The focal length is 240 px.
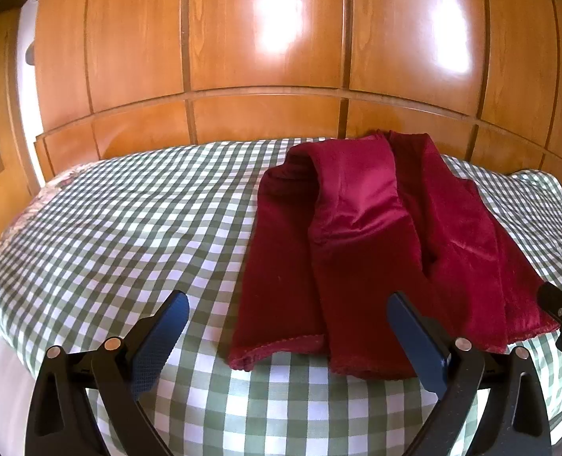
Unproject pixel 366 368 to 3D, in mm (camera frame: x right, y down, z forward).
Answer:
(56, 94, 136)

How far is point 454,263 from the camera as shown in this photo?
0.627 feet

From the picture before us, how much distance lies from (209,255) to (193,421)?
0.596 feet

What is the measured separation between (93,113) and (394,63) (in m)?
0.865

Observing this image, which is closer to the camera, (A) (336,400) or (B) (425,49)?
(A) (336,400)

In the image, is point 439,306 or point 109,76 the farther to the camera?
point 109,76

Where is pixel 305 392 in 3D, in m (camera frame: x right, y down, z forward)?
(0.017, 0.117, 0.144)

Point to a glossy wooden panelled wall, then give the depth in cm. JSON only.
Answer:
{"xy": [269, 41], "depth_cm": 43.7}

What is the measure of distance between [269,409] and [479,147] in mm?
781

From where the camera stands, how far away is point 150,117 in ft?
1.818

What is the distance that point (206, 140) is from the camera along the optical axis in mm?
594

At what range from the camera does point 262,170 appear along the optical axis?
44.0 centimetres

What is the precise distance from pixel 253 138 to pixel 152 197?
1.025 ft

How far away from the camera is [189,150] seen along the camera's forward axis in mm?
507

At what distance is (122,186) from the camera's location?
0.411 metres

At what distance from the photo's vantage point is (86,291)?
20.9cm

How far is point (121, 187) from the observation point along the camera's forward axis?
0.407 meters
